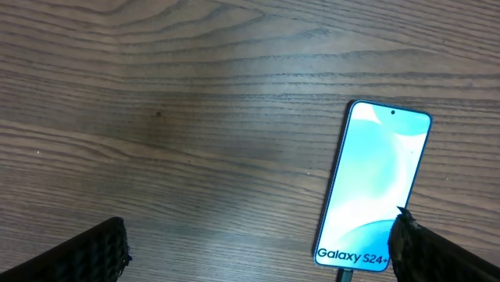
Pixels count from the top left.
- lens-to-phone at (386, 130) distance: 22 centimeters
- lateral move to align with the phone: right by 12 centimeters
